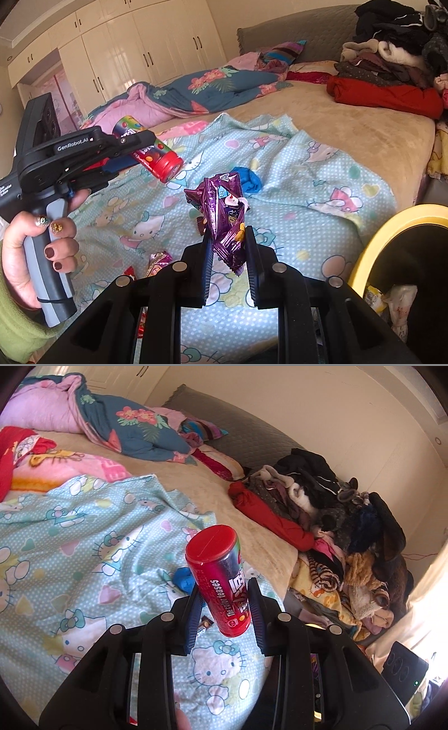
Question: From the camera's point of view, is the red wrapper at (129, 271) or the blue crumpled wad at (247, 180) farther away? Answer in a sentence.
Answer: When the blue crumpled wad at (247, 180) and the red wrapper at (129, 271) are compared by camera distance, the farther is the blue crumpled wad.

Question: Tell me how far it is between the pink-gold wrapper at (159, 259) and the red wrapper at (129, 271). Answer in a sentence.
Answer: Going straight from the pink-gold wrapper at (159, 259) to the red wrapper at (129, 271) covers 7.4 cm.

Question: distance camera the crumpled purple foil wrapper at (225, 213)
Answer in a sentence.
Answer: The camera sees the crumpled purple foil wrapper at (225, 213) at a depth of 11.1 cm.

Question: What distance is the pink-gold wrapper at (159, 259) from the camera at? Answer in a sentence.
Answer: The pink-gold wrapper at (159, 259) has a depth from the camera of 22.5 cm.

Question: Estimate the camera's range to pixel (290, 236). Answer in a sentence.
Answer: The z-distance from the camera to pixel (290, 236) is 22.6 cm.

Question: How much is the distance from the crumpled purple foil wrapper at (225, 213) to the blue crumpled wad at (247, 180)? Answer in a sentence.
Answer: The estimated distance from the blue crumpled wad at (247, 180) to the crumpled purple foil wrapper at (225, 213) is 21.1 cm.

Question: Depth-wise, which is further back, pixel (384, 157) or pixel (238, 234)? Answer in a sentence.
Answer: Of pixel (384, 157) and pixel (238, 234), the more remote from the camera is pixel (384, 157).

